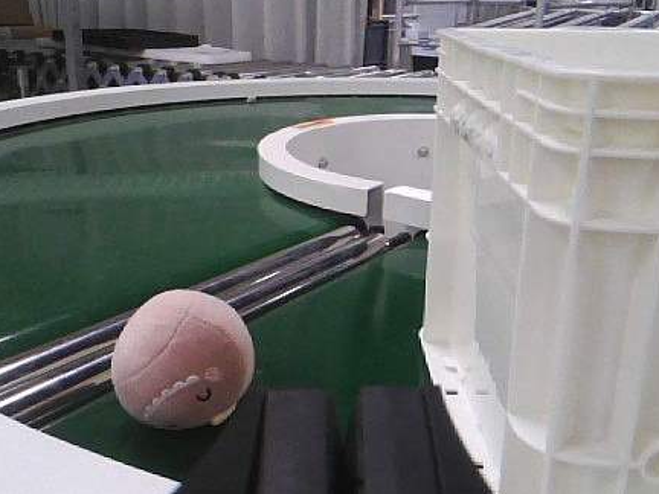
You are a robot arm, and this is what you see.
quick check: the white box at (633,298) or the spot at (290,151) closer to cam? The white box at (633,298)
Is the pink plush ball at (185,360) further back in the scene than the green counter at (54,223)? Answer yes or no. No
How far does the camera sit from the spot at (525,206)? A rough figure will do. 29 cm
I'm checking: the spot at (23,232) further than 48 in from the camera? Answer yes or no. No
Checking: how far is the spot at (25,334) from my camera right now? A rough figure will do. 58 cm
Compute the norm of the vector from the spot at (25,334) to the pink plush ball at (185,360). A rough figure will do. 22 cm
